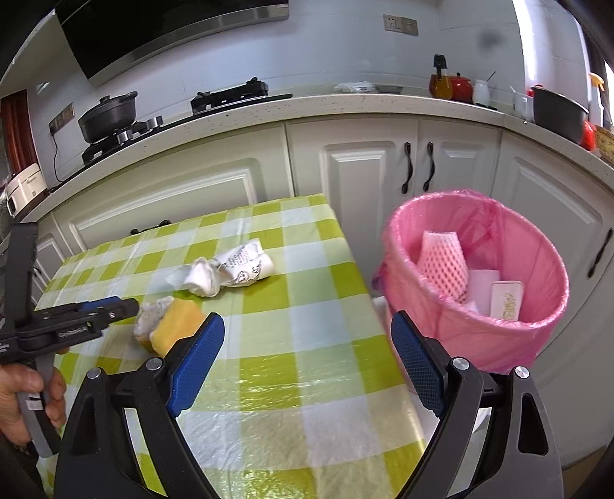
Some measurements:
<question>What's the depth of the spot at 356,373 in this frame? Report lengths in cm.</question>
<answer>19.3 cm, roughly.</answer>
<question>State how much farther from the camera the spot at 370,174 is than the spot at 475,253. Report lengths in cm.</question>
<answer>Just about 18.1 cm.</answer>
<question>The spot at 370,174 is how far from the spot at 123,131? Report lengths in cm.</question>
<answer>The distance is about 76.4 cm.</answer>
